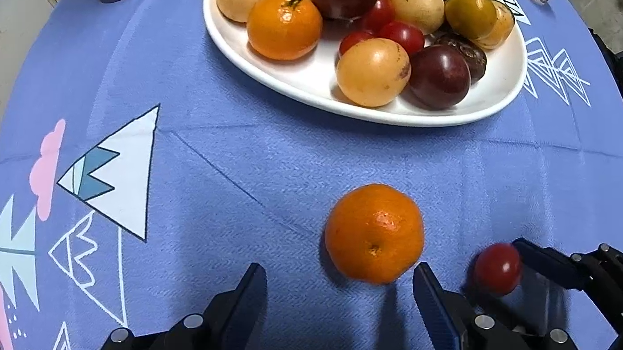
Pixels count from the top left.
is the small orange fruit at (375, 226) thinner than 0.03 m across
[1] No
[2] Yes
1
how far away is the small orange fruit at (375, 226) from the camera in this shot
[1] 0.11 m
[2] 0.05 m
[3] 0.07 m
1
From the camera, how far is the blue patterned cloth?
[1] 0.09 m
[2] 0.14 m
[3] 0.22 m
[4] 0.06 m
2
